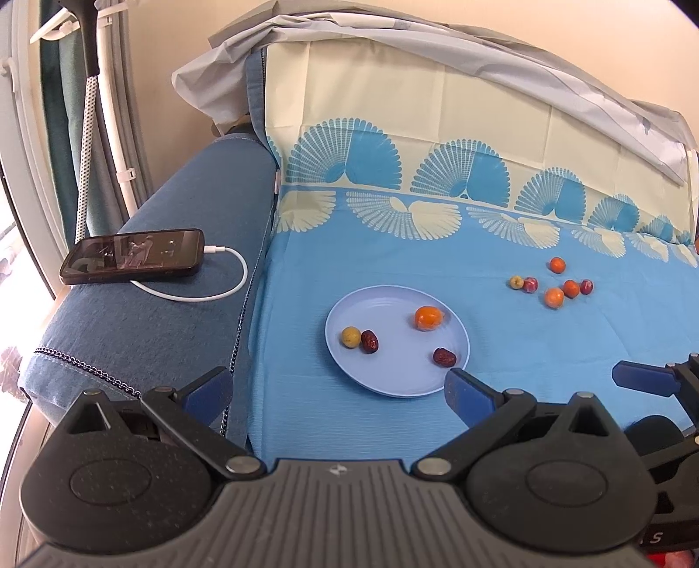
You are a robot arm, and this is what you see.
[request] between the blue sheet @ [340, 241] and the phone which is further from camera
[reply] the blue sheet
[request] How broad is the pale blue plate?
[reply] 19.9 centimeters
